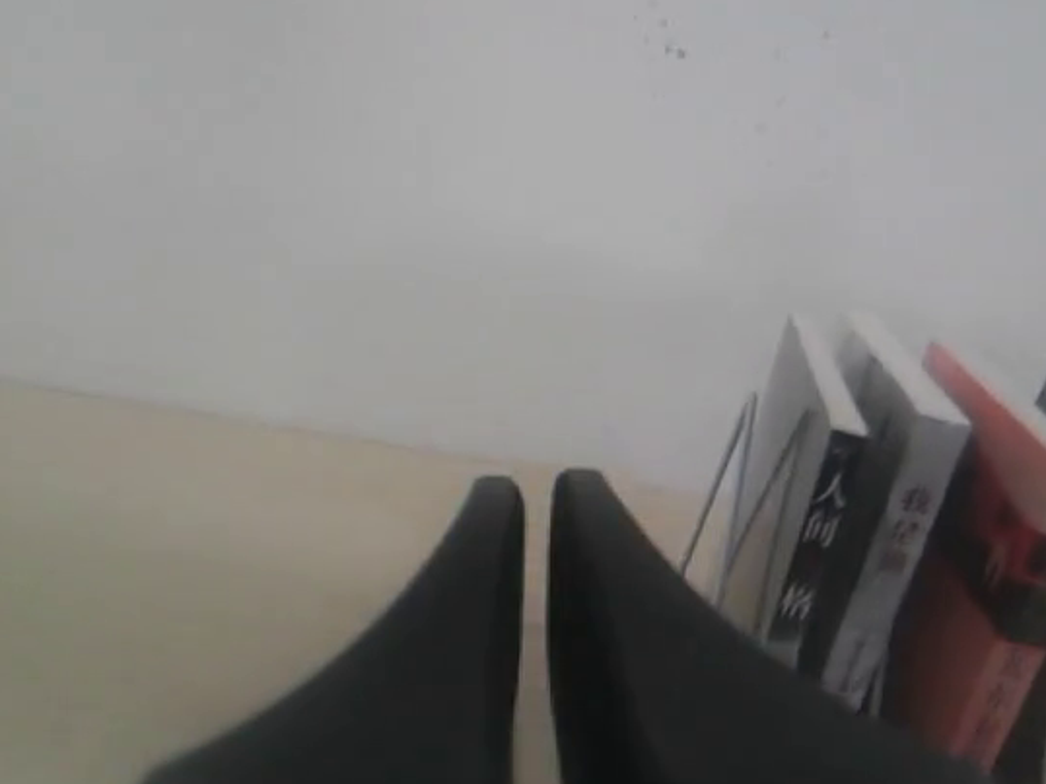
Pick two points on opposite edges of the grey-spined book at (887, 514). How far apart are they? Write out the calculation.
Real size ≈ 12.8 cm
Edges: (867, 687), (907, 353)
Size in pixels = √((907 − 867)² + (687 − 353)²) = 336 px
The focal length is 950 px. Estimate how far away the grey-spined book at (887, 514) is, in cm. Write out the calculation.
Distance = focal length × real size / size in pixels = 950 × 12.8 / 336 = 36.2 cm
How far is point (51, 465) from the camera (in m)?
0.586
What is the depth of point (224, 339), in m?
0.687
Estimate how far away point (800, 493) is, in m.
0.323
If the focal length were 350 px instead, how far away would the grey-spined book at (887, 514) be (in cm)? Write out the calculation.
Distance = focal length × real size / size in pixels = 350 × 12.8 / 336 = 13.3 cm
